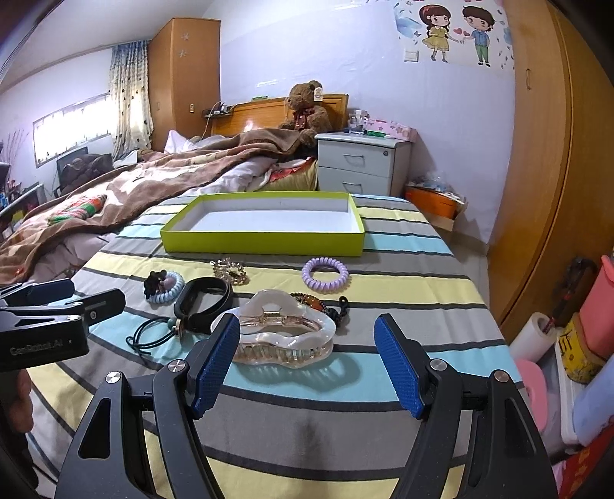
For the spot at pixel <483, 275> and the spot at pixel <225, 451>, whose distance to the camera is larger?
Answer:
the spot at pixel <483, 275>
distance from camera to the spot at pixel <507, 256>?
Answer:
That's 74 cm.
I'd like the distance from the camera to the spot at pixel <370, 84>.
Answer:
Roughly 116 cm.
